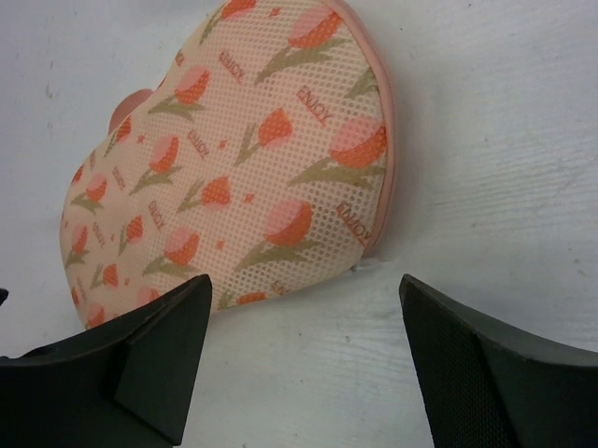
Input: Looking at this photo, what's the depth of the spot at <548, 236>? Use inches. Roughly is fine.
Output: 6
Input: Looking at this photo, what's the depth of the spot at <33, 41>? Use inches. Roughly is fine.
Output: 18
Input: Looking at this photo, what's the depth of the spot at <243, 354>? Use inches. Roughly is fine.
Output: 10
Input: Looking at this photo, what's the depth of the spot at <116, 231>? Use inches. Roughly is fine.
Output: 10
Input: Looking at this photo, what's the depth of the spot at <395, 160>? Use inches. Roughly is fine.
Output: 7
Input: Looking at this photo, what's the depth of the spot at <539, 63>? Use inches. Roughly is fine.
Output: 6
